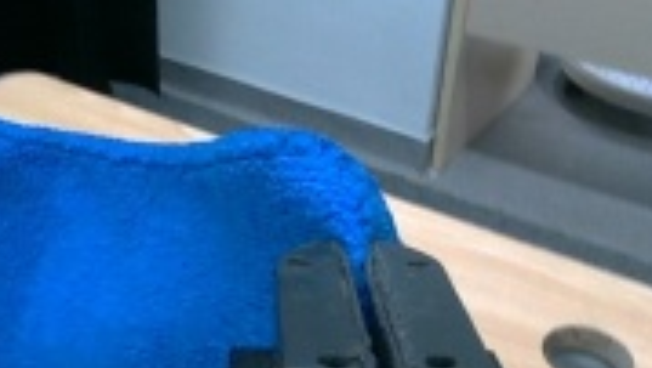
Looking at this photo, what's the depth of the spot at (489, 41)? 1.766 m
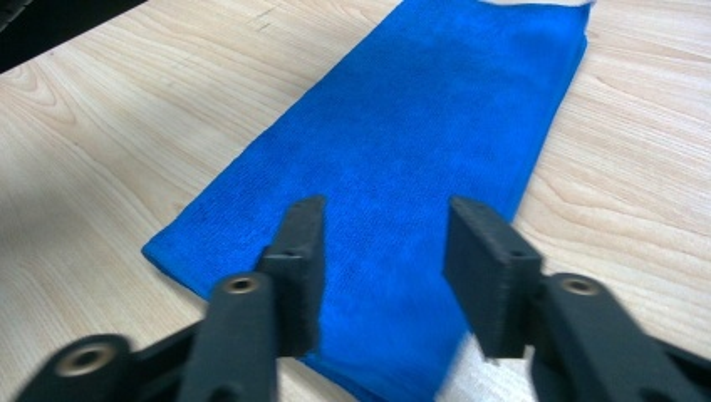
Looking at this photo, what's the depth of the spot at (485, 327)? 0.077 m
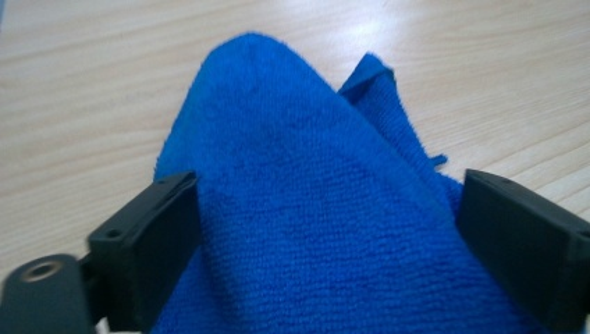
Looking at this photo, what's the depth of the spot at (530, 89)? 0.187 m
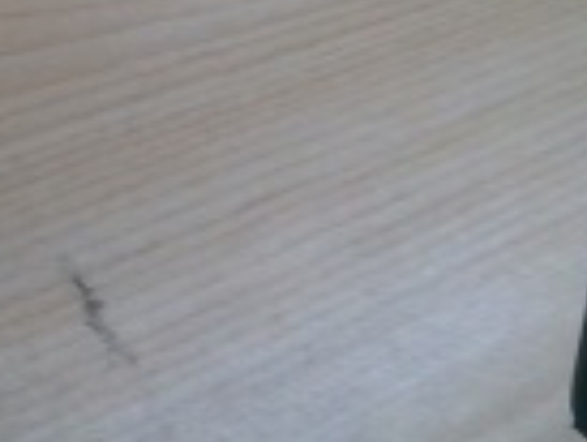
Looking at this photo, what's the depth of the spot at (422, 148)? 0.156 m
